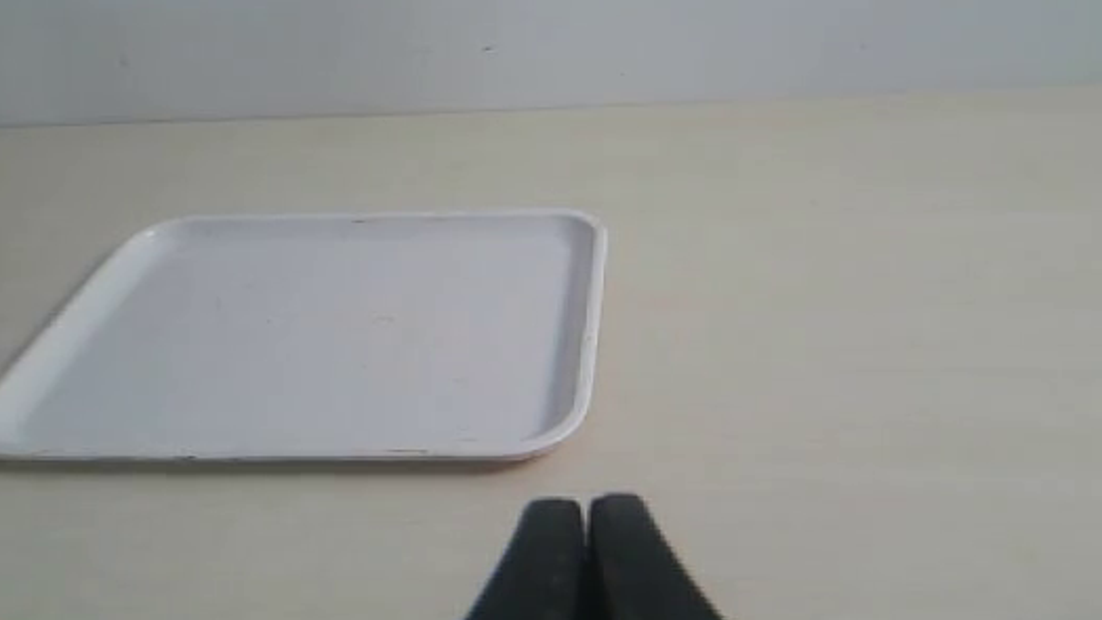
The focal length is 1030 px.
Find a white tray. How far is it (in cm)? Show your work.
Pixel: (423, 337)
Edge pixels: (41, 335), (596, 335)
Size in pixels = 596 - 41 = 555 px
Actual size ≈ 25.9 cm
Depth = focal length · actual size / size in pixels = 1030 · 25.9 / 555 = 48.1 cm
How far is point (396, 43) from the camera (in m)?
0.671
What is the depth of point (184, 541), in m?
0.379
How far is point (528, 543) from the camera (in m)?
0.104
